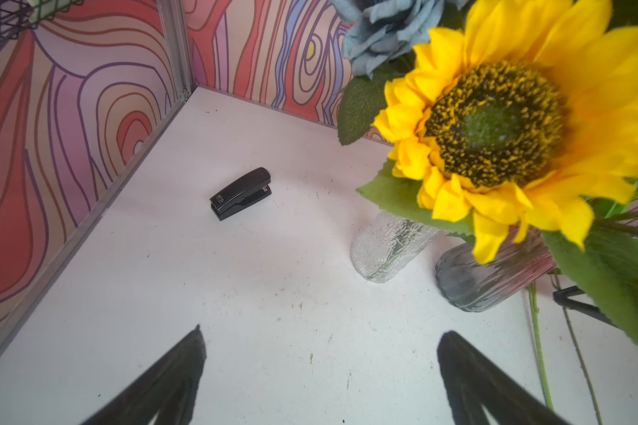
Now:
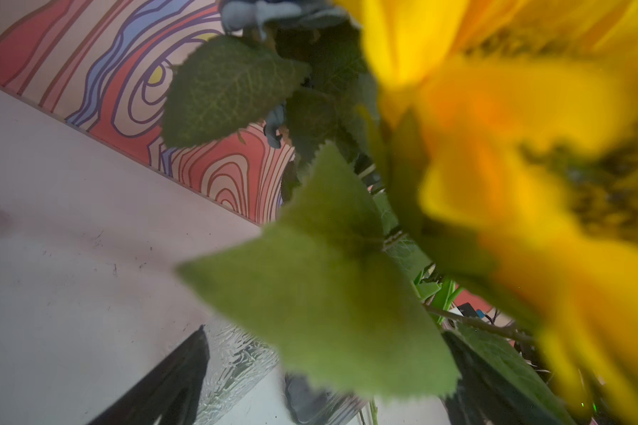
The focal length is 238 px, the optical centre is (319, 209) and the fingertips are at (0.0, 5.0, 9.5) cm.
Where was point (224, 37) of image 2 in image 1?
[354, 80]
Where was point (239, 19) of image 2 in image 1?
[359, 71]
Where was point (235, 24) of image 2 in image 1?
[358, 74]
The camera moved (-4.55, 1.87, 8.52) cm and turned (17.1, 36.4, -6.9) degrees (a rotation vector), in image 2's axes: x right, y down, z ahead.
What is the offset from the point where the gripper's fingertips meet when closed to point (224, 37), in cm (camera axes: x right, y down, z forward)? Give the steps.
Match in image 1: (354, 80)
Lens distortion: small
Corrected for the turn = (354, 80) rotated by (-17.1, -36.4, 6.9) degrees = (208, 151)
Disparity in y = 151 - 37 = 114 px
Pixels from centre = 151 - 209 = -58 px
Depth = (focal length * move down - pixels from centre * move ahead) / disparity = (238 * 1.87 - (-58) * 8.52) / 114 = (445.06 - (-494.16)) / 114 = 939.22 / 114 = 8.2 cm
Right of the camera: about -3.3 cm
Down from the camera: about -5.6 cm
Offset = (right, down, depth) - fingertips = (-3.3, -5.6, 8.2) - (0.0, 5.0, 9.5) = (-3.3, -10.6, -1.3) cm
Would the fingertips close on that exact spot? no
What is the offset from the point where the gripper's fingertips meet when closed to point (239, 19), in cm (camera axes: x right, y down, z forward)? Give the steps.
Match in image 1: (359, 71)
Lens distortion: small
Corrected for the turn = (359, 71) rotated by (-17.1, -36.4, 6.9) degrees = (215, 145)
Disparity in y = 145 - 19 = 126 px
Pixels from centre = 145 - 209 = -64 px
Depth = (focal length * move down - pixels from centre * move ahead) / disparity = (238 * 1.87 - (-64) * 8.52) / 126 = (445.06 - (-545.28)) / 126 = 990.34 / 126 = 7.9 cm
Right of the camera: about -2.7 cm
Down from the camera: about -5.9 cm
Offset = (right, down, depth) - fingertips = (-2.7, -5.9, 7.9) - (0.0, 5.0, 9.5) = (-2.7, -10.9, -1.6) cm
Would the fingertips close on that exact spot? no
